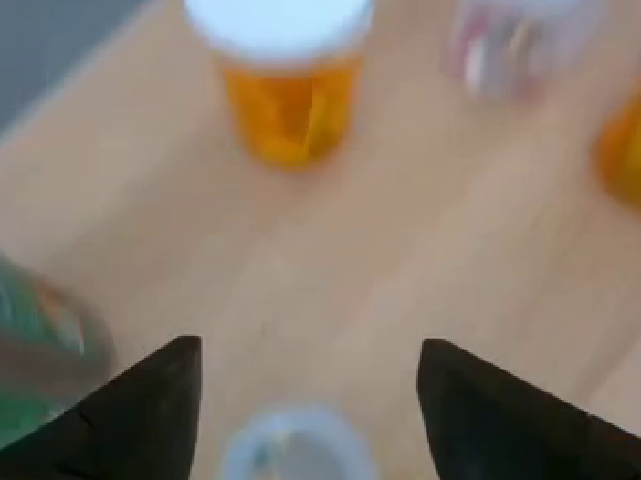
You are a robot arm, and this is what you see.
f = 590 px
Input: How far into the scene is the point at (x=114, y=342), counting from the camera?
Output: 18.3 cm.
Input: What is the depth value of the point at (x=556, y=249)?
Output: 18.7 cm.
Input: Give the depth of the point at (x=210, y=219) relative to the camera.
Output: 19.6 cm.
Input: What's the range from the camera to the point at (x=444, y=73)?
Output: 21.0 cm.
